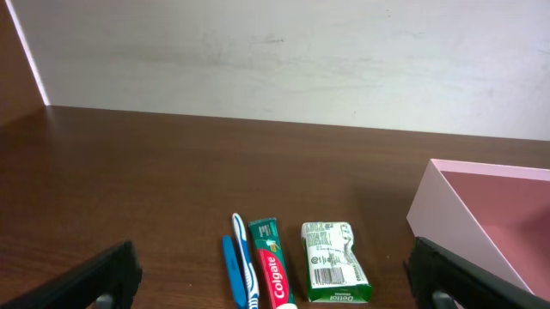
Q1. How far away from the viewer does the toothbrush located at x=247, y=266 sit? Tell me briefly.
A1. 27.8 centimeters, roughly.

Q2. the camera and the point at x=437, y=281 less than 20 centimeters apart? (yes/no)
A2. Yes.

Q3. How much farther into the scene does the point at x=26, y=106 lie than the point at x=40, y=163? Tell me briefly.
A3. That's about 17.0 centimeters.

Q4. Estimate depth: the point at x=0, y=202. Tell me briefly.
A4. Close to 35.6 centimeters.

